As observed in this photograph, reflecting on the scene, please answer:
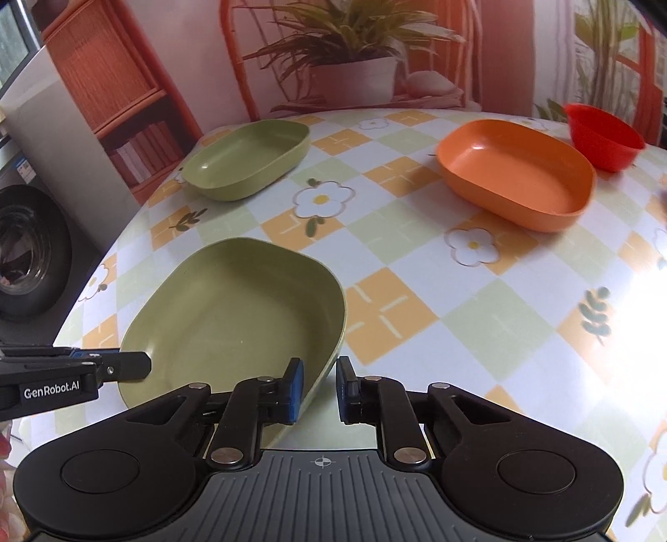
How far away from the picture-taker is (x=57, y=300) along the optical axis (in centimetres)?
89.0

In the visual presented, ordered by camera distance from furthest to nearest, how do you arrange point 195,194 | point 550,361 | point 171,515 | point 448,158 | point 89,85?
point 89,85 > point 195,194 > point 448,158 > point 550,361 > point 171,515

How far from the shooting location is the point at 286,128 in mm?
362

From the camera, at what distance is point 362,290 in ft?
0.71

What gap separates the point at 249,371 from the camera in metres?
0.18

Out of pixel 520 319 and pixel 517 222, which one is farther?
pixel 517 222

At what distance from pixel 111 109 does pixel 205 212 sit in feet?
1.40

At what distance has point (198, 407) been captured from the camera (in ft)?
0.25

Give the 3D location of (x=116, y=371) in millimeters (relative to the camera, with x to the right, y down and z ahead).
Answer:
(-126, 50, 159)

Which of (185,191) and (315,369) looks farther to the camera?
(185,191)

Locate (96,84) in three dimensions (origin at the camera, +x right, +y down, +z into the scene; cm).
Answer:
(-44.5, -41.3, 39.5)

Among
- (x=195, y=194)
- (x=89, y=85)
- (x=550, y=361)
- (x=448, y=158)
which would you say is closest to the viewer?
(x=550, y=361)

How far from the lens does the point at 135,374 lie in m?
0.17

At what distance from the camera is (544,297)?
175 mm

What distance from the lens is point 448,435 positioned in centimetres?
6.7

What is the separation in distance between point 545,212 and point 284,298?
194mm

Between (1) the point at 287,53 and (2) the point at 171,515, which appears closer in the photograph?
(2) the point at 171,515

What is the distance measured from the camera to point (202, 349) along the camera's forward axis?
19.2 centimetres

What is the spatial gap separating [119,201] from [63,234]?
272 mm

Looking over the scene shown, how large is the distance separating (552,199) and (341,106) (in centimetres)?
39.3

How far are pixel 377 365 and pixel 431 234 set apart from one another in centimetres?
11.5

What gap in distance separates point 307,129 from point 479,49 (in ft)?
1.19

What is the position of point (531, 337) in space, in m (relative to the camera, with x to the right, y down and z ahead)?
(0.134, 0.030, 0.162)
